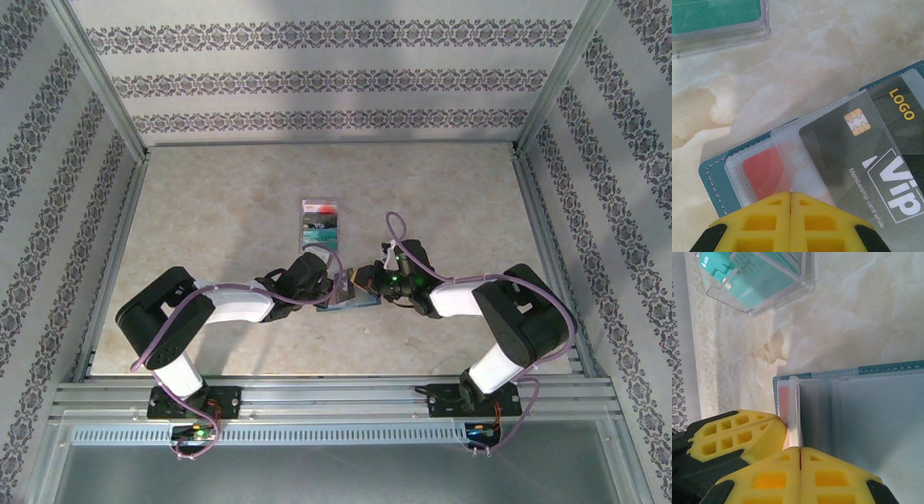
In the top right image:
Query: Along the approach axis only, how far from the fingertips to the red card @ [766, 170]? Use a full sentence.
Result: The forward offset of the red card @ [766, 170] from the gripper's fingertips along the tool axis is 0.009 metres.
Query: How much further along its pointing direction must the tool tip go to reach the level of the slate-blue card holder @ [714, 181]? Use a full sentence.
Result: The fingertips would come level with the slate-blue card holder @ [714, 181] after a forward move of 0.006 metres.
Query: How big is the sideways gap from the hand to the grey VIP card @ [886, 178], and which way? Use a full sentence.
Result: Relative to the jaws, the side-to-side position of the grey VIP card @ [886, 178] is 0.042 metres right.
